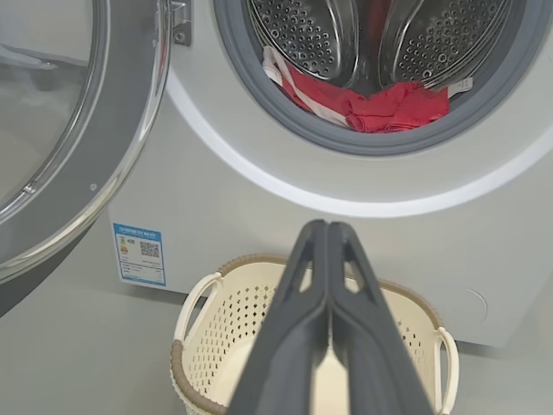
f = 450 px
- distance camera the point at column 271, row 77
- Estimated at 48.8 centimeters.
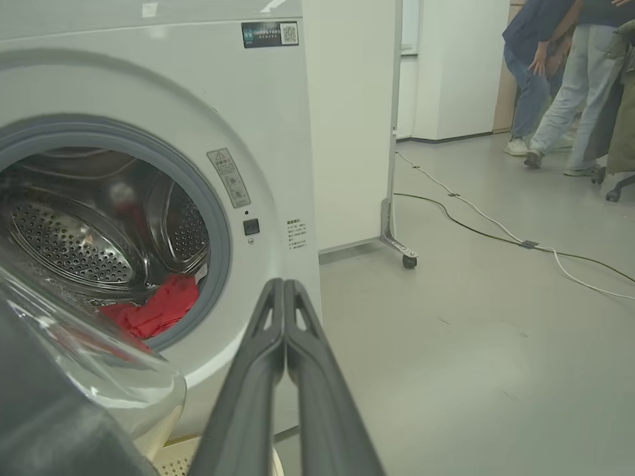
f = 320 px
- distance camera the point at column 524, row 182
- Estimated at 203.0 centimeters.
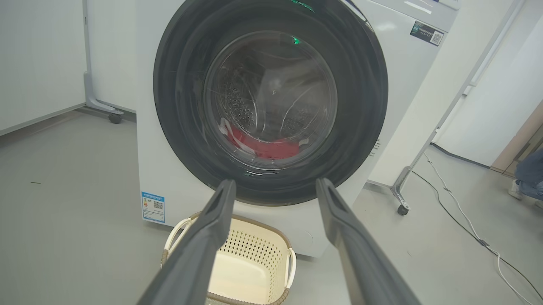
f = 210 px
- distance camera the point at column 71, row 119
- Estimated at 96.7 centimeters.
